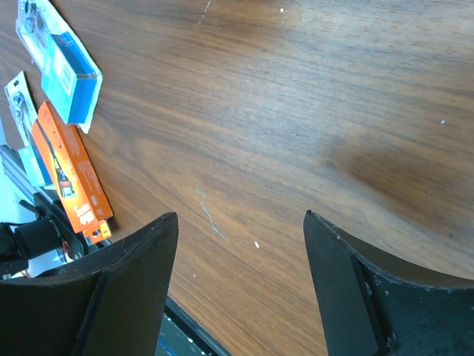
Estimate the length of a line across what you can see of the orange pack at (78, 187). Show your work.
True size ≈ 20.2 cm
Edge pixels: (42, 104), (101, 239)
Size in pixels = √((101 - 42)² + (239 - 104)²) = 147 px
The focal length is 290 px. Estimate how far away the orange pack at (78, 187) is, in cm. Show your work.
Depth = focal length × true size / size in pixels = 290 × 20.2 / 147 = 39.9 cm
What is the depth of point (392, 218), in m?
0.174
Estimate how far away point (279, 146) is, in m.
0.209
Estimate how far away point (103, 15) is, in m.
0.293
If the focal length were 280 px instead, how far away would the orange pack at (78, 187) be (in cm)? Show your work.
Depth = focal length × true size / size in pixels = 280 × 20.2 / 147 = 38.5 cm
